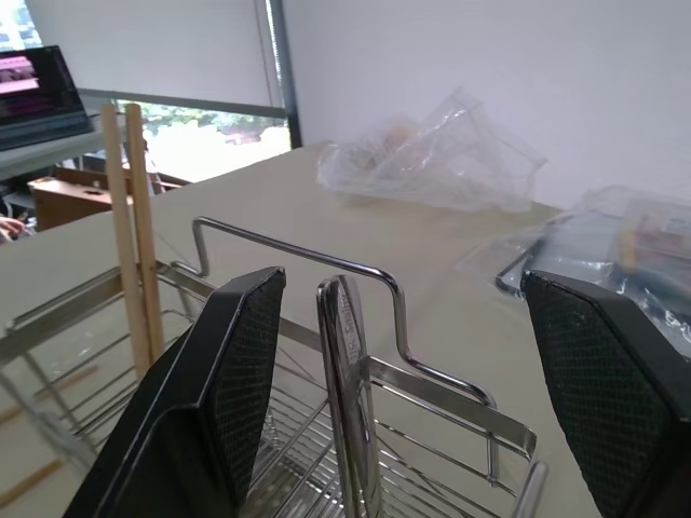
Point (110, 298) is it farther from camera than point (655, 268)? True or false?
False.
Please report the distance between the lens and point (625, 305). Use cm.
7.3
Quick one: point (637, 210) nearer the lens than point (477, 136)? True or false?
True.
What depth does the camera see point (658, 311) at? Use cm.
33.9
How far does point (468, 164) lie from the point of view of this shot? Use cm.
58.0
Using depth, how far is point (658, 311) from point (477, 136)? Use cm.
35.4
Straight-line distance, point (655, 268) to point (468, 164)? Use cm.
27.1
